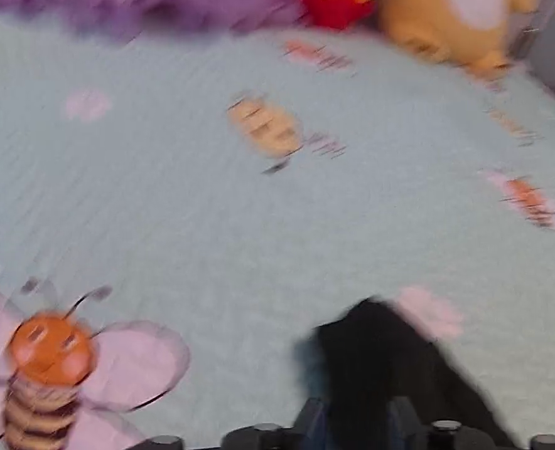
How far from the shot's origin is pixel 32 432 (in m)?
0.190

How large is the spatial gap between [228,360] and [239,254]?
9.1 cm

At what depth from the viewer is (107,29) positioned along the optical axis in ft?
1.756

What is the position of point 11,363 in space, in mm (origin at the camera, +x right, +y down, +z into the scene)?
(-146, 66, 215)

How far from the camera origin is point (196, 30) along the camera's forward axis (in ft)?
2.106

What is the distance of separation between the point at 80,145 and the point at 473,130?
0.598 metres

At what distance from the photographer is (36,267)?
0.882 feet

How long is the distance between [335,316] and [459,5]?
3.200ft

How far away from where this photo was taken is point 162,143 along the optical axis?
41.2 centimetres

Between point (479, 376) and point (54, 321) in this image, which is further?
point (479, 376)

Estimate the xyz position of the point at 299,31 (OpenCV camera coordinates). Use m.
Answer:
(0.029, -0.366, 0.833)

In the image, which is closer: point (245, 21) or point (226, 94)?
point (226, 94)

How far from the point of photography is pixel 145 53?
1.779ft

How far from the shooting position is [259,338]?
278 millimetres

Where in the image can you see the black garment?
[385, 358]

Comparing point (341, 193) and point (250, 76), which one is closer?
point (341, 193)

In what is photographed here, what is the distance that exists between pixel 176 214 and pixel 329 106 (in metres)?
0.312

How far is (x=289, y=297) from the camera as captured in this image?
313mm
